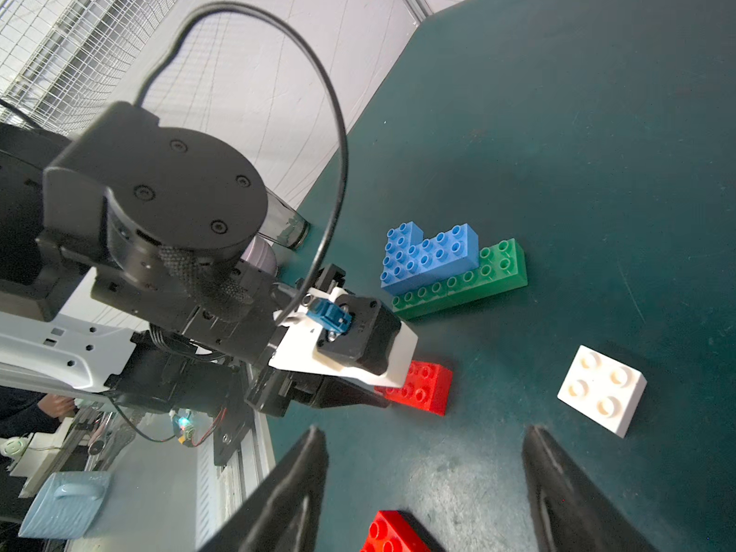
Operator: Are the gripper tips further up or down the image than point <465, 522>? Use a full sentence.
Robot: In the image, the gripper tips appear further up.
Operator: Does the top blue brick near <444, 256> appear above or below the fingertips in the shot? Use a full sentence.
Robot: The top blue brick near <444, 256> appears above the fingertips in the shot.
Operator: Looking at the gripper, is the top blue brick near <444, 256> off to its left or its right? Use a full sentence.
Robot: Relative to the end effector, the top blue brick near <444, 256> falls on the right.
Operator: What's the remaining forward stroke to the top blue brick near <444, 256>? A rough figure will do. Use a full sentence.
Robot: Projected onto the approach axis, the distance from the fingertips to the top blue brick near <444, 256> comes to 0.18 metres.
